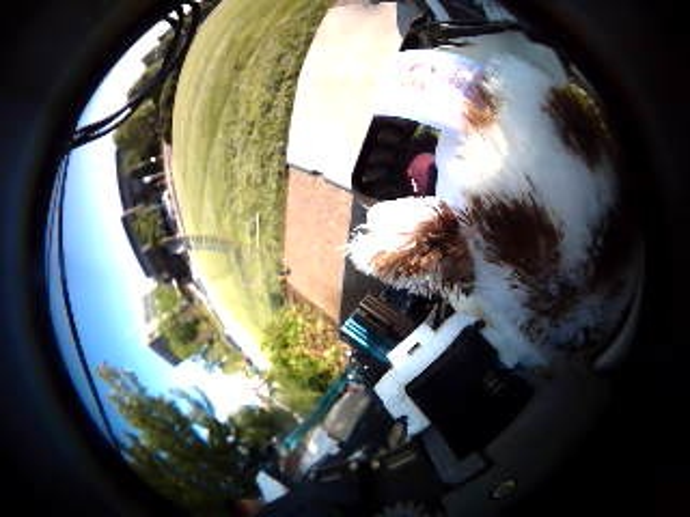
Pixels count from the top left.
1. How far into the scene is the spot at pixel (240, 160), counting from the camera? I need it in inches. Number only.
60.2
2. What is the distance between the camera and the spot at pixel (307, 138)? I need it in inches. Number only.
16.1
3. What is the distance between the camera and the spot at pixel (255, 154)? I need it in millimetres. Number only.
1336
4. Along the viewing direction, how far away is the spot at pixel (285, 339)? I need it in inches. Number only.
69.7
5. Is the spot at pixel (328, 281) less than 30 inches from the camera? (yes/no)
No
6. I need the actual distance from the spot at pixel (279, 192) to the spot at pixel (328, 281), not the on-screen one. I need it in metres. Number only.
0.951
